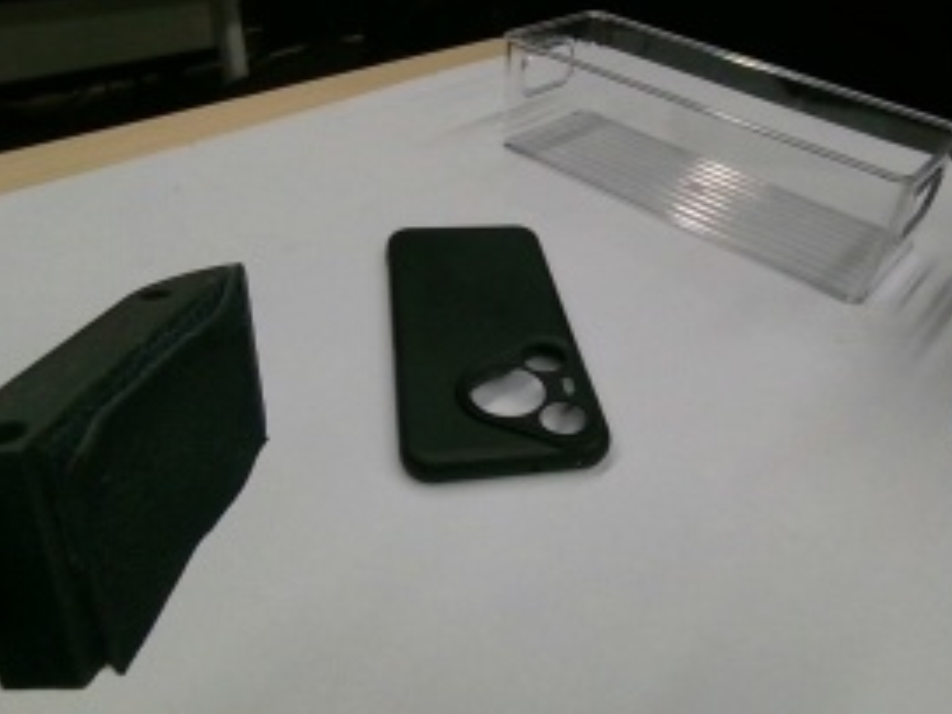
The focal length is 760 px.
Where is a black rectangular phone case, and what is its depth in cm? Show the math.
Location: (498, 404)
Edges: (396, 357), (574, 343)
Size in the image = √((574 - 396)² + (357 - 343)²) = 179 px
Physical size ≈ 7.4 cm
Distance = focal length × physical size / size in the image = 760 × 7.4 / 179 = 31.4 cm
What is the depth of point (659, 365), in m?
0.337
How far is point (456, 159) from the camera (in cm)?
48.6
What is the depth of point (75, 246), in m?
0.366
